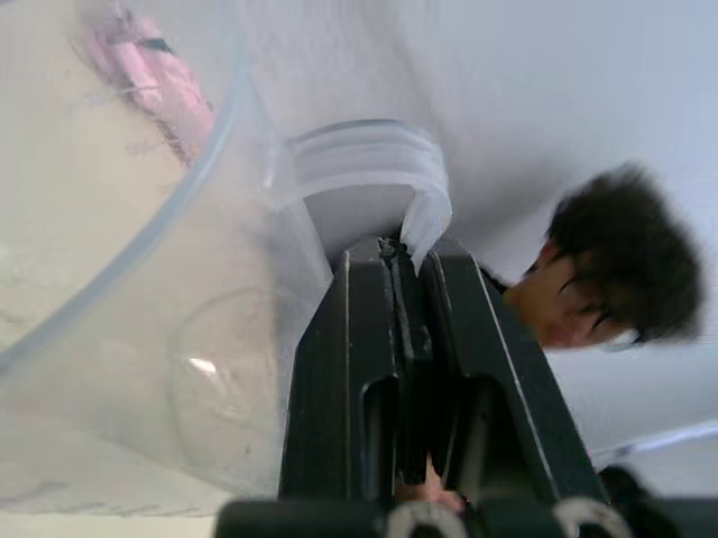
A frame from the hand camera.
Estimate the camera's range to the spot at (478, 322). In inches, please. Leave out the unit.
2.4

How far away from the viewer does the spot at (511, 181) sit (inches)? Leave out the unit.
33.5

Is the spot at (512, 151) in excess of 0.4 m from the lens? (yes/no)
Yes.

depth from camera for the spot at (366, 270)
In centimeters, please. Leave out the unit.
7.0

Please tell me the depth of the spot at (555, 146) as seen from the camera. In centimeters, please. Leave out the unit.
82.5

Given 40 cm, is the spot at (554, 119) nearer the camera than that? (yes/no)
No.

